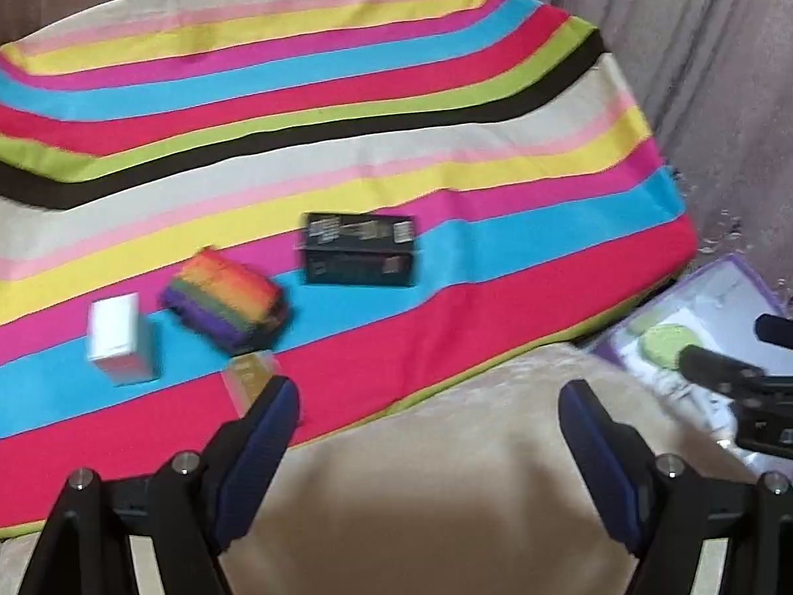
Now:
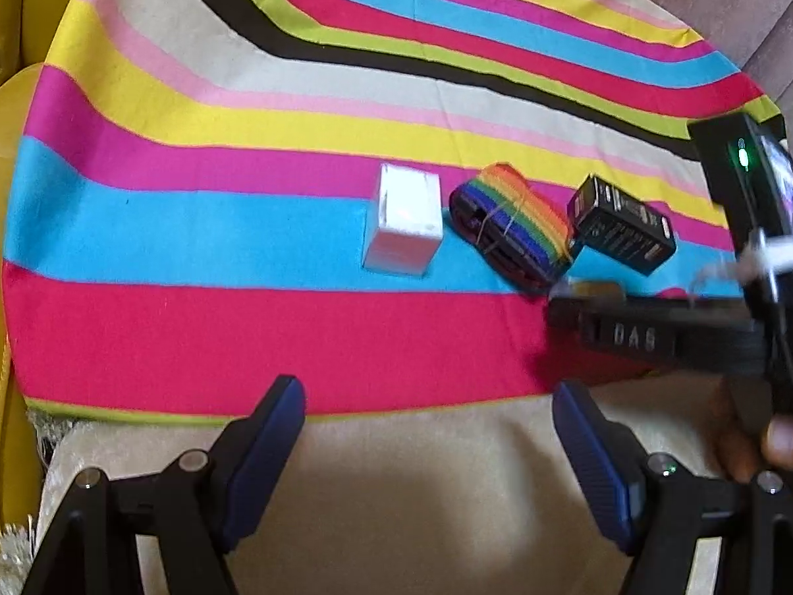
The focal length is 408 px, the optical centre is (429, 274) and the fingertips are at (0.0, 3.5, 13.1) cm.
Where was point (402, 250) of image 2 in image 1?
[121, 366]
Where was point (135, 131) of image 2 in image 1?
out of view
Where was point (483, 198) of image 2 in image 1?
[176, 295]
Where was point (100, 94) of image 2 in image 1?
out of view
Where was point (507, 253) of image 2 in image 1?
[207, 336]
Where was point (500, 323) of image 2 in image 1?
[221, 396]
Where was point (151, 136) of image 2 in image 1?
out of view
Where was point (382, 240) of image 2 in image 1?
[102, 365]
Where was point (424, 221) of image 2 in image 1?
[118, 342]
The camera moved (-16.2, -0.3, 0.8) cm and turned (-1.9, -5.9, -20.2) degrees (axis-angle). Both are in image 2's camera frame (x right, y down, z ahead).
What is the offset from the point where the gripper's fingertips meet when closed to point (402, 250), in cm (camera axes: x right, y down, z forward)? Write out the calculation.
Match in image 1: (121, 366)
Lens distortion: too large to triangulate
Estimated depth ≈ 20.2 cm
Right of the camera = (x - centre x) · depth / focal length = (402 - 429) · 20.2 / 408 = -1.3 cm
Down from the camera = (y - centre y) · depth / focal length = (250 - 274) · 20.2 / 408 = -1.2 cm
Offset = (right, down, depth) - fingertips = (-1.3, -1.2, 20.2) - (0.0, 3.5, 13.1) = (-1.3, -4.7, 7.1) cm
Between the fingers? no
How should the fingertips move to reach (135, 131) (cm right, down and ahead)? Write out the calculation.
Match in image 1: out of view, so can't triangulate
Estimated depth ≈ 19.9 cm
Right of the camera ≈ -18.9 cm
Down from the camera ≈ -9.2 cm
Offset = (right, down, depth) - fingertips = (-18.9, -9.2, 19.9) - (0.0, 3.5, 13.1) = (-18.9, -12.7, 6.8) cm
Between the fingers? no
